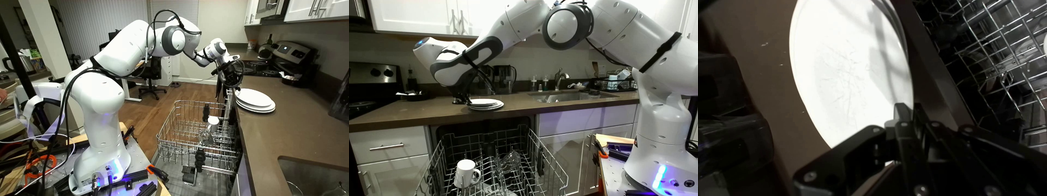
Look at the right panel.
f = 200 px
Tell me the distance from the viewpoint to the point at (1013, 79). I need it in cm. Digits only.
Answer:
43.1
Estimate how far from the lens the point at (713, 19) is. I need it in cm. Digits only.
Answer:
53.5
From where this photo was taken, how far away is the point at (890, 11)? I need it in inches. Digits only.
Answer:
6.6
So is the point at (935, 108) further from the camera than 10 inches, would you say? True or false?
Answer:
false
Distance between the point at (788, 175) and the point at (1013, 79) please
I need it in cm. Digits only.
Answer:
58.7
